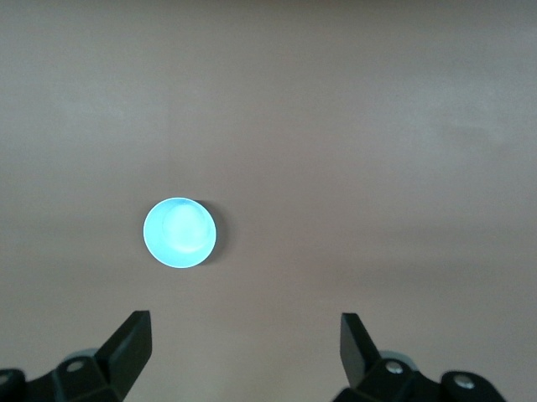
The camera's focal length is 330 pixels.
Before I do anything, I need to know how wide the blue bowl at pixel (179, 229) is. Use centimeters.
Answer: About 12.0 cm across.
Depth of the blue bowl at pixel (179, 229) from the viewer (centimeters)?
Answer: 57.6 cm or so.
